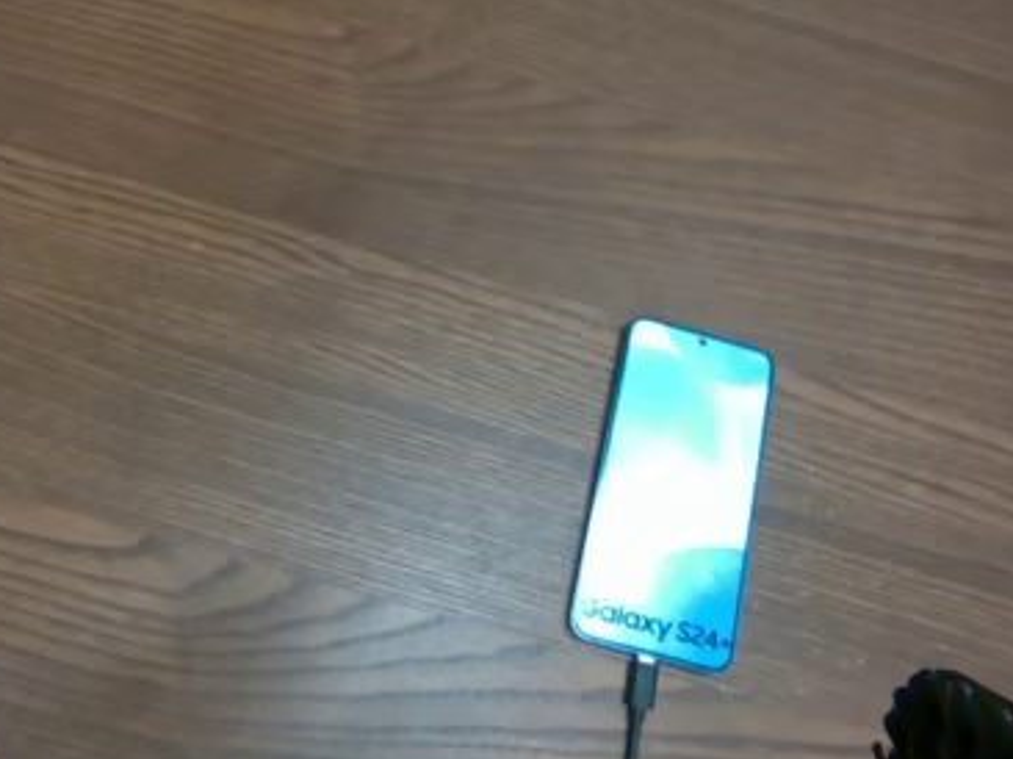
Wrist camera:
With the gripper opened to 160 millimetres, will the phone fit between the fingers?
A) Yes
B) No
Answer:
A)
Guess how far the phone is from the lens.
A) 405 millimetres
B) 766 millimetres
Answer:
A)
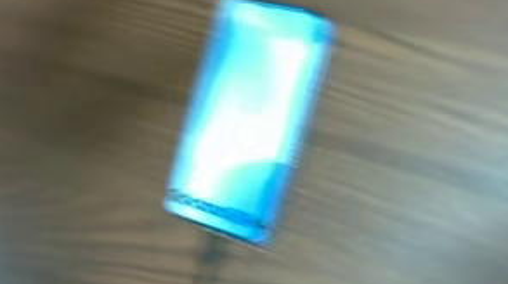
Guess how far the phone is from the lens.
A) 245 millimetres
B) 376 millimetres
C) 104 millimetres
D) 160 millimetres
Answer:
B)
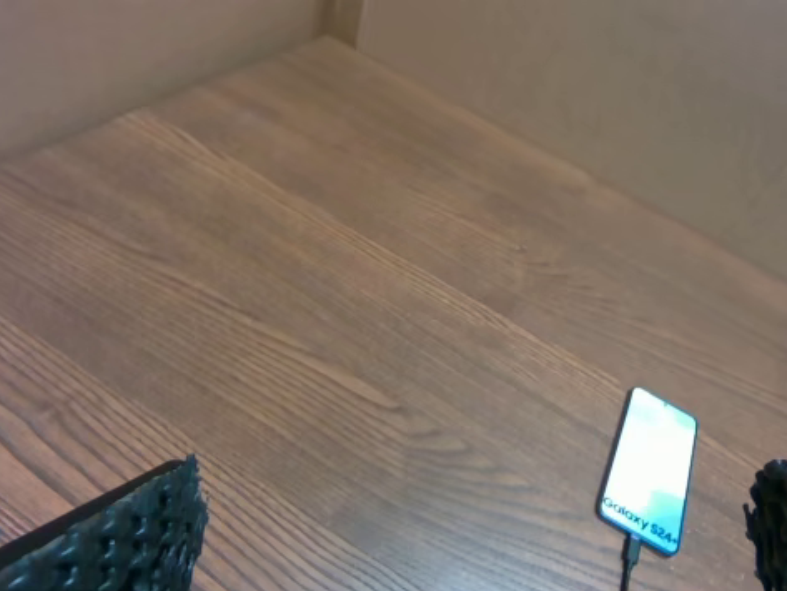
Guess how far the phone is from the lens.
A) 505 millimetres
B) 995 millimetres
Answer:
A)
